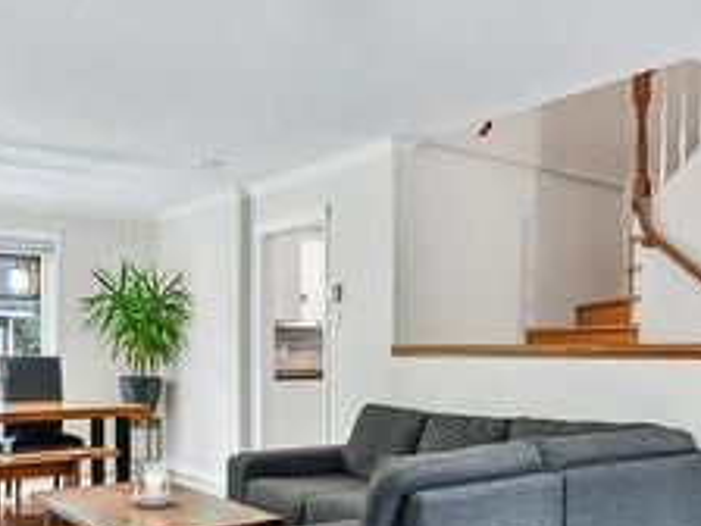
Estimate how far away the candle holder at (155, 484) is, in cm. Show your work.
Opposite edges: (152, 460), (152, 509)
Real size: about 22.1 cm
Apparent size = 509 - 460 = 49 px
Focal length: about 800 px
Depth = focal length * real size / apparent size = 800 * 22.1 / 49 = 360.8 cm
